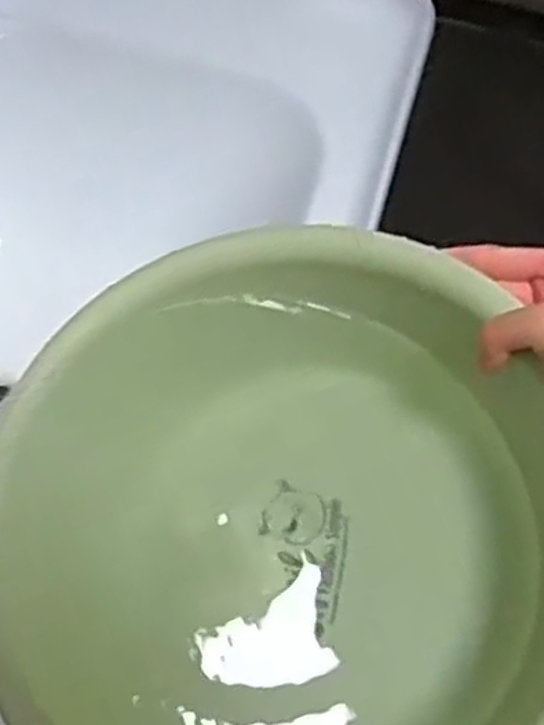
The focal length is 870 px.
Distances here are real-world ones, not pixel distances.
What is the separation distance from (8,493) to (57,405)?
5.4cm

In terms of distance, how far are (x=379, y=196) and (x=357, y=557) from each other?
1.070 ft

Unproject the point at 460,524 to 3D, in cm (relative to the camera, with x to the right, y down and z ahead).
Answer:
(10.2, 8.9, 47.9)

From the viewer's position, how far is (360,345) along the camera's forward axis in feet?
1.607

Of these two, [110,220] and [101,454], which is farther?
[110,220]

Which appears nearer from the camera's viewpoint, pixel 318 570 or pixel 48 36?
pixel 318 570

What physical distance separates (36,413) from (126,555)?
0.308 feet

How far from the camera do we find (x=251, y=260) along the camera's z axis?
0.475 m

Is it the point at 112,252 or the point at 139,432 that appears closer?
the point at 139,432

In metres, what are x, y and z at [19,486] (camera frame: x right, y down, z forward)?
(-0.135, 0.067, 0.456)

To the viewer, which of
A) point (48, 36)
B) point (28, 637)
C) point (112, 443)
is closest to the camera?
point (28, 637)

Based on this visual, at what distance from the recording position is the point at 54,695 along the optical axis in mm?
435

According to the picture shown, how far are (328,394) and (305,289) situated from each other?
0.059 meters

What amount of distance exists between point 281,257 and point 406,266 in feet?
0.218

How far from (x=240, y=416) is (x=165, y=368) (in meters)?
0.050

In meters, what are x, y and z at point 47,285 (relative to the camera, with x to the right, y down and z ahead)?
(-0.209, -0.071, 0.809)

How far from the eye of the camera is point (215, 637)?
1.571 ft

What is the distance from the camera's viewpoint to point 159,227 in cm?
81.4

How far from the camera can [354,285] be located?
0.470 m

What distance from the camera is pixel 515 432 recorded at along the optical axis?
0.477m

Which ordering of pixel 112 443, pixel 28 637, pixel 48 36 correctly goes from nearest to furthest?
1. pixel 28 637
2. pixel 112 443
3. pixel 48 36

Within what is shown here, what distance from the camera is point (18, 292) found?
0.799m

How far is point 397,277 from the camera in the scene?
0.452 meters
